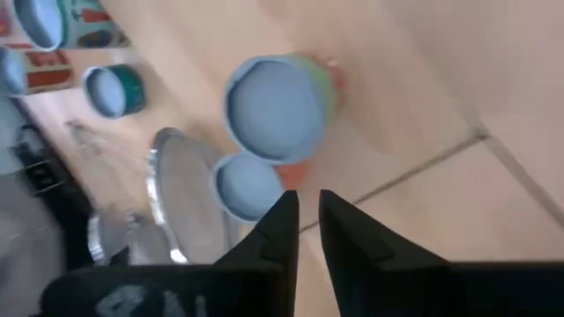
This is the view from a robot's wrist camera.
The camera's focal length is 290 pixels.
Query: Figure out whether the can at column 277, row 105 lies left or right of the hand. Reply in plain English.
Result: Relative to the end effector, the can at column 277, row 105 falls on the left.
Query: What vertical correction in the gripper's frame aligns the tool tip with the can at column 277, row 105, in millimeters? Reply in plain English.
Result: In the gripper's frame, the vertical correction needed to align with the can at column 277, row 105 is 27 millimeters up.
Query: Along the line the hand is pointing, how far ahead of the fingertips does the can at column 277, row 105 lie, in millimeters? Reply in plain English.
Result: Measured along the approach axis, the fingertips are short of the can at column 277, row 105 by 65 millimeters.
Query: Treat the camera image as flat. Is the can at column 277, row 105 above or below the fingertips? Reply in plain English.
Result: In the camera image, the can at column 277, row 105 is above the fingertips.
